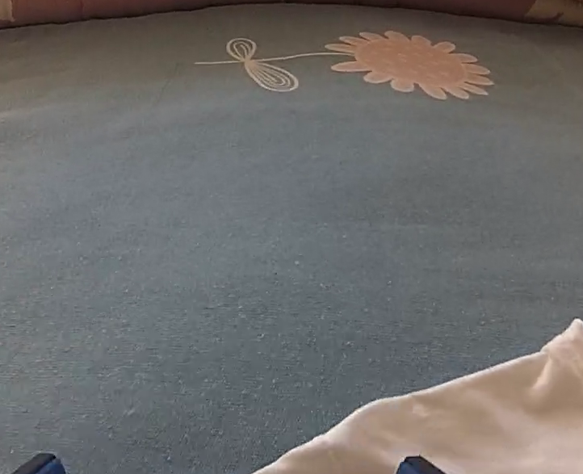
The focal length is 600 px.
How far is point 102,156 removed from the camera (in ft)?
1.291

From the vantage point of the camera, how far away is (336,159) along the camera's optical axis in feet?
1.267

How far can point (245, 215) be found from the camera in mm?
338

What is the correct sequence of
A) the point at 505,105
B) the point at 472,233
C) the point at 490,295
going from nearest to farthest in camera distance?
the point at 490,295 → the point at 472,233 → the point at 505,105

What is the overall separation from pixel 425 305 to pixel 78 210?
0.678 feet

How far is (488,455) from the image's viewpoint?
0.224 meters

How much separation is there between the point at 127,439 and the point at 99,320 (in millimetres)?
71

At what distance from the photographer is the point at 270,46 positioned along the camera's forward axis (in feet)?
1.784

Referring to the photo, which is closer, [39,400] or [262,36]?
[39,400]

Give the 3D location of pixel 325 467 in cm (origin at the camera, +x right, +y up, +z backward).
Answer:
(1.4, -8.4, -21.0)

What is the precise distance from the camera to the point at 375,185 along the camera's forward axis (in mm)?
365

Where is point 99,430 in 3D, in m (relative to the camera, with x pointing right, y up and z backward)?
(-0.078, -0.079, -0.228)

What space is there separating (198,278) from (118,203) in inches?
3.44

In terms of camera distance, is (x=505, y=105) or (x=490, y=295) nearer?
(x=490, y=295)

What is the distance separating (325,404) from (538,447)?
9.4 centimetres

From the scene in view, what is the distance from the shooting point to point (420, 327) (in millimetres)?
276

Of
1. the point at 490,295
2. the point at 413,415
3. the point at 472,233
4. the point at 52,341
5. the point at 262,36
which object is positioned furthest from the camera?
the point at 262,36

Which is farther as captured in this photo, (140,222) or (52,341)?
(140,222)

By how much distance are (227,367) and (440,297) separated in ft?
0.365

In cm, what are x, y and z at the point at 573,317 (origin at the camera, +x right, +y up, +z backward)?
(14.6, -3.7, -28.3)

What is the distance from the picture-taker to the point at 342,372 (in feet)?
0.834

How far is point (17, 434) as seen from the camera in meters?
0.225

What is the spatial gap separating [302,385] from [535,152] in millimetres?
266
